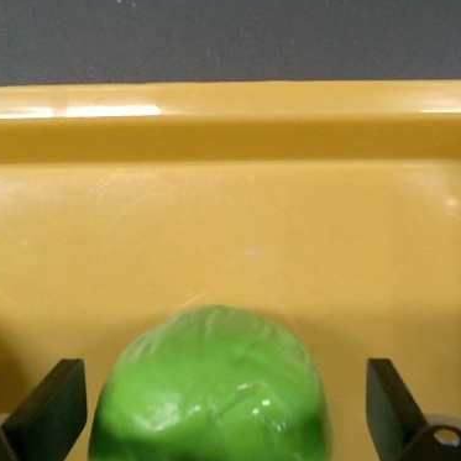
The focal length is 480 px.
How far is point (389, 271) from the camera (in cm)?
18.7
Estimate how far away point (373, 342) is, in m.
0.186
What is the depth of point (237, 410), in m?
0.127
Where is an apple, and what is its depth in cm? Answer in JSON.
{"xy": [209, 404], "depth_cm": 12.7}
